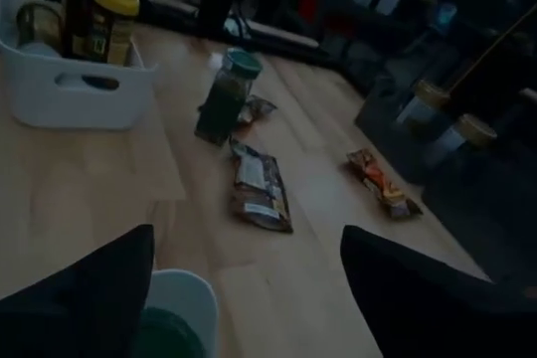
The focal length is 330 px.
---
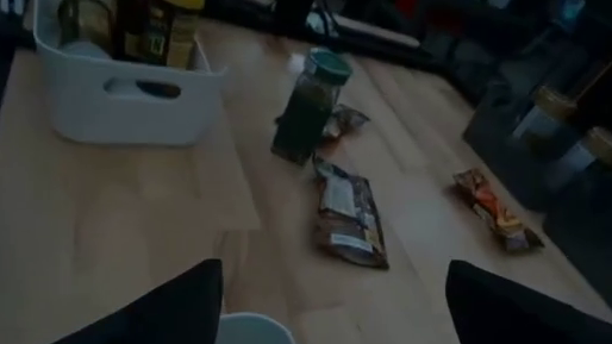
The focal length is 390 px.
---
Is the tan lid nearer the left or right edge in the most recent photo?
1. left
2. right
2. right
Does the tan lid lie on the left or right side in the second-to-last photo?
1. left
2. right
2. right
